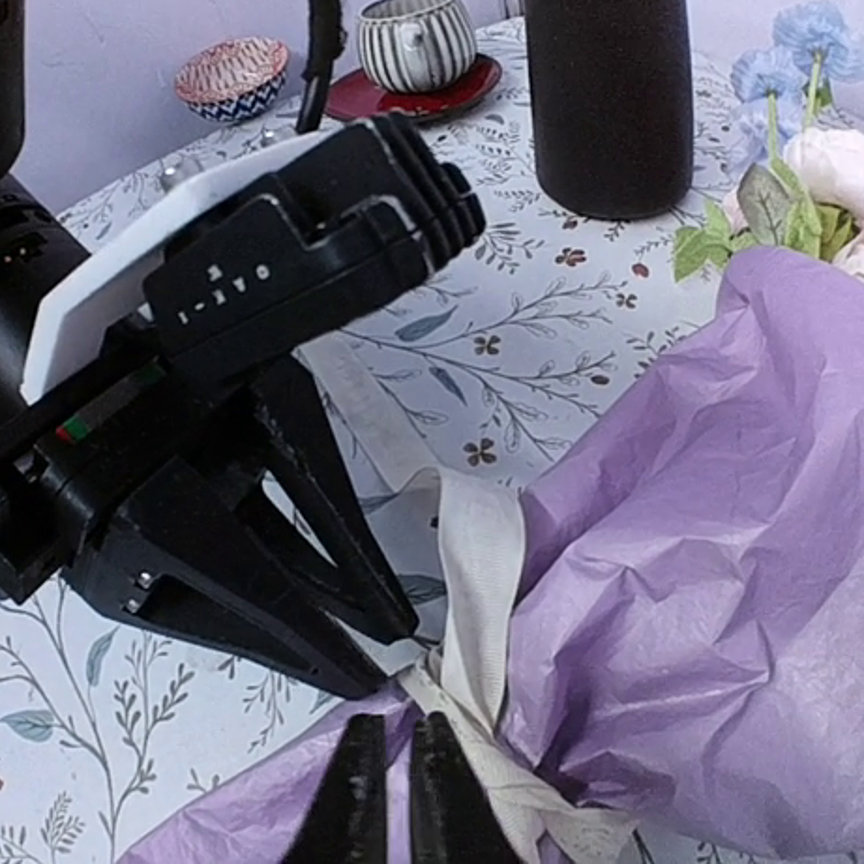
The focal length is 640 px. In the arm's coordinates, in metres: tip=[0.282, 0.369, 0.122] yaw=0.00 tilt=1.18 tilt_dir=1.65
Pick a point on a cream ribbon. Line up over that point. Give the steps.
Cream ribbon: at (463, 681)
Where the gripper would land: (469, 805)
Error right in the image ≈ 0.007 m
Error up in the image ≈ 0.023 m
Image right, in the arm's axes = (cos(yaw), sin(yaw)) = (cos(0.00), sin(0.00)) = (1.000, 0.000)
Image up, in the arm's axes = (-sin(yaw), cos(yaw)) = (0.000, 1.000)
Move = error right × image right + error up × image up = 0.007 × (1.000, 0.000) + 0.023 × (0.000, 1.000) = (0.007, 0.023) m
New position = tip + move = (0.282, 0.369) + (0.007, 0.023) = (0.289, 0.392) m
Distance to move = √(0.007² + 0.023²) = 0.024 m
Already lined up (within 0.02 m)? 0.024 ≥ 0.02, so no
